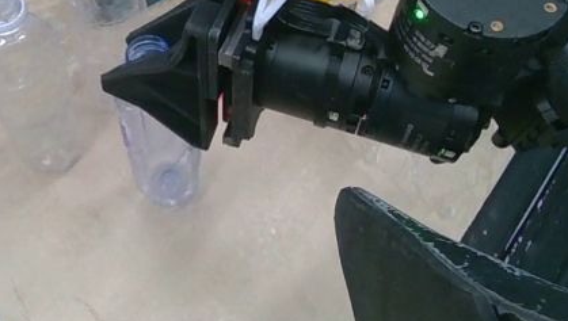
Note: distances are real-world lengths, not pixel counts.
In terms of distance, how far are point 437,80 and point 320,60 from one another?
2.21 inches

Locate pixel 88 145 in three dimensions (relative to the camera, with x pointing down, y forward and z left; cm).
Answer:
(-1.3, 52.5, 18.2)

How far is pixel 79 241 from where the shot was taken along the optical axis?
0.487 metres

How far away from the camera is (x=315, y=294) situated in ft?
1.668

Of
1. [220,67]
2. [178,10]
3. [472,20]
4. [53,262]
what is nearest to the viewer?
[472,20]

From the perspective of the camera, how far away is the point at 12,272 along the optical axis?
46.5 centimetres

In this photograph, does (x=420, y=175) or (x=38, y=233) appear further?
(x=420, y=175)

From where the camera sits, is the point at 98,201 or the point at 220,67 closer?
the point at 220,67

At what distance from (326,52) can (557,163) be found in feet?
1.318

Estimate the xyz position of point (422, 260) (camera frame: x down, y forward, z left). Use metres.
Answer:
(0.016, 0.103, -0.022)

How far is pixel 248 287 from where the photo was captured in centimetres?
50.0

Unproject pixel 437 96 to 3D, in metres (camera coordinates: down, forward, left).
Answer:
(-0.029, 0.273, -0.067)

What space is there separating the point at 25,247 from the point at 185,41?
289 mm

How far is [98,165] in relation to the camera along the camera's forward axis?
0.518 meters

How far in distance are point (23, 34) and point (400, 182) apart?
0.362 m

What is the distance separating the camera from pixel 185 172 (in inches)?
17.51

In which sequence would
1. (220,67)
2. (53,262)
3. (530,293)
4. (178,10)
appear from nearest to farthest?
(530,293), (220,67), (178,10), (53,262)

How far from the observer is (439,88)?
0.264 metres

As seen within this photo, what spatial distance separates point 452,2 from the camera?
22.6 centimetres

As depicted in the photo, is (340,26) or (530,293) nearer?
(530,293)

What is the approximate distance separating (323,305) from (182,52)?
0.284 m

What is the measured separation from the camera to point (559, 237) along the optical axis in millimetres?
570

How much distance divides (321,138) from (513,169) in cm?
18.3
